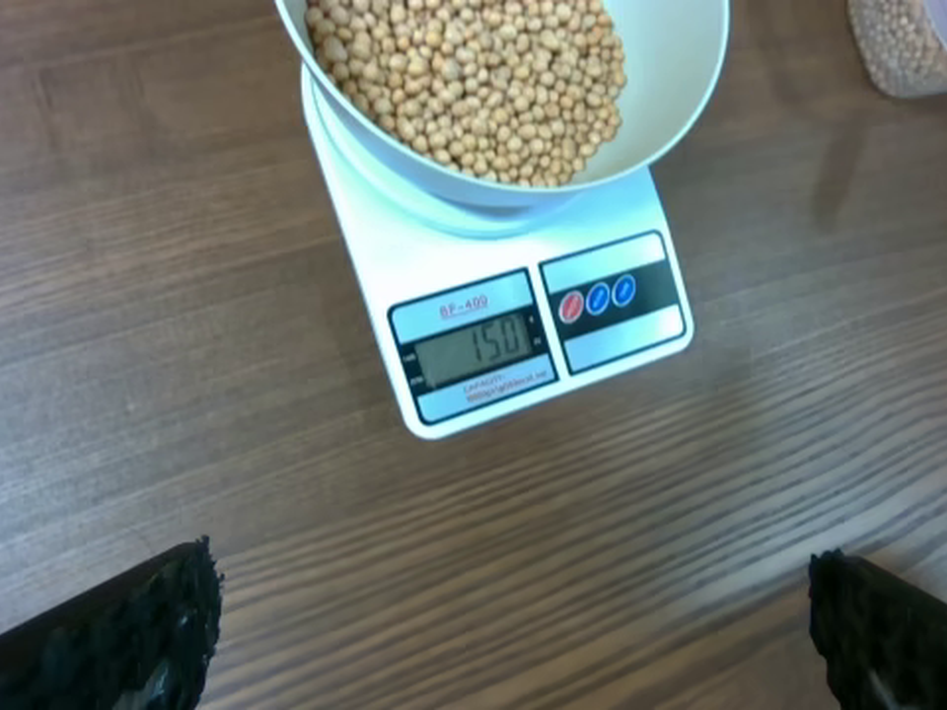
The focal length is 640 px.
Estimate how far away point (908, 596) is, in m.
0.08
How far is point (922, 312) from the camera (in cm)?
38.8
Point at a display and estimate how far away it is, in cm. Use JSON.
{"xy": [470, 352], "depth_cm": 29.0}
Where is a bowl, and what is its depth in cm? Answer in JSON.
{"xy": [675, 30], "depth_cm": 26.6}
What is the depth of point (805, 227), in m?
0.37
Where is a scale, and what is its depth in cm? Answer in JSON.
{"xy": [525, 298], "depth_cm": 29.8}
